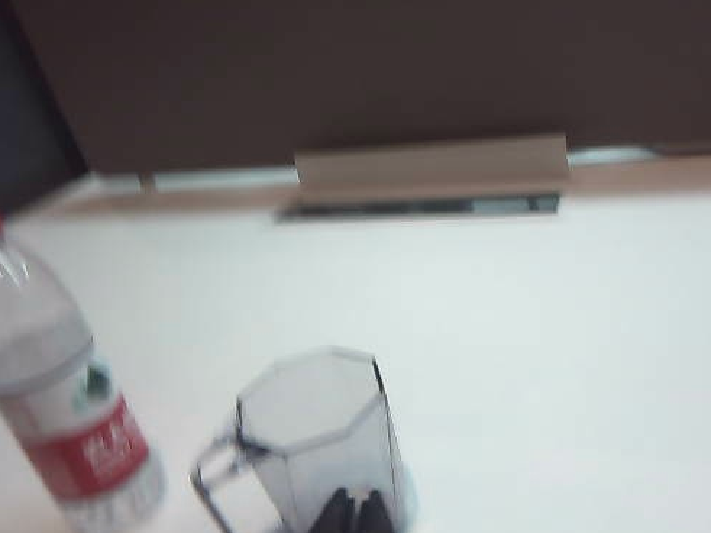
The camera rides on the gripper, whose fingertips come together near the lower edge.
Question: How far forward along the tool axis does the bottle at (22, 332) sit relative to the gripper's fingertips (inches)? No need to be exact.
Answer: approximately 9 inches

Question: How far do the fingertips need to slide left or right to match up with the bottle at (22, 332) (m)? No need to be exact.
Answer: 0.21 metres left

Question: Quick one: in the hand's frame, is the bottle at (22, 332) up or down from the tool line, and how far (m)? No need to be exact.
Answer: 0.14 metres down

